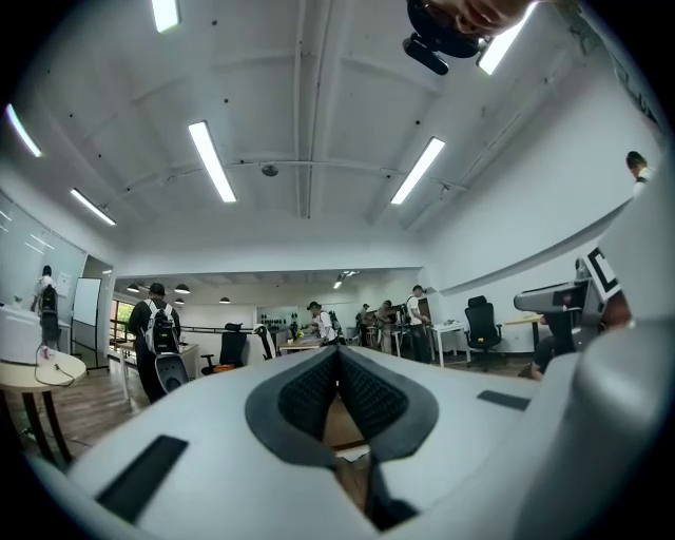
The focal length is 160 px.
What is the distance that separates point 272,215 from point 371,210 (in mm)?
2282

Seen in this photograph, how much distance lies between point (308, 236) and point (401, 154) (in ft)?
7.71

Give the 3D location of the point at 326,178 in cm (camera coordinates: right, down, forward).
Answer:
(-18.6, -163.6, 264.7)

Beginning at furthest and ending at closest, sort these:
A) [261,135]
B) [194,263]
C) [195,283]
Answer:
[195,283] → [194,263] → [261,135]

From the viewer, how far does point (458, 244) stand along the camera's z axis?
2.76 metres

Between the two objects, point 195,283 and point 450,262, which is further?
point 195,283

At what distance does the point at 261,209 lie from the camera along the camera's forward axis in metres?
3.32

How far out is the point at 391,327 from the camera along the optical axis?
13.296ft

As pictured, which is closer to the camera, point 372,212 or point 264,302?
point 372,212

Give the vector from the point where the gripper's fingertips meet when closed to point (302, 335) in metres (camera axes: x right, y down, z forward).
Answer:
(-0.888, 1.659, 3.717)

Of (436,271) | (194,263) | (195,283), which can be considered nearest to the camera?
(194,263)

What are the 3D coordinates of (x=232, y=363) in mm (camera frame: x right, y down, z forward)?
(-1562, 1420, 1927)

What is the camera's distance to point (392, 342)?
4.14 metres

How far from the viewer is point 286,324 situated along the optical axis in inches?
218.41

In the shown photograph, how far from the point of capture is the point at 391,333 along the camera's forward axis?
4.02 meters

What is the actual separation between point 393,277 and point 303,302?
3.46 m

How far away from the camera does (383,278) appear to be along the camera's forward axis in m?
6.12

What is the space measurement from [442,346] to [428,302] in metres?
1.14

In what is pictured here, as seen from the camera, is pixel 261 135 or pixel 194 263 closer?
pixel 261 135

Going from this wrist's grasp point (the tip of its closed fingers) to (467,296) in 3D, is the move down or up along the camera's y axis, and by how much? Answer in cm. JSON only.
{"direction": "down", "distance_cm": 51.4}

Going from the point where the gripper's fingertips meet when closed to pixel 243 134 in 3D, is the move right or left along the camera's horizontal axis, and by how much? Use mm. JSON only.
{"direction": "left", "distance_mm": 1359}

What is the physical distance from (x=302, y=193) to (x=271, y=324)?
467.7cm

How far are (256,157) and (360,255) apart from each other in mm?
2684

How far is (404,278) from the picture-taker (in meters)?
4.80

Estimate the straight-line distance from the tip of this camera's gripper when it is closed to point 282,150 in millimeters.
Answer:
2844

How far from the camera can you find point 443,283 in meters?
3.19

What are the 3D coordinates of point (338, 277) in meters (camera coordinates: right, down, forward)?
(0.050, 0.343, 6.039)
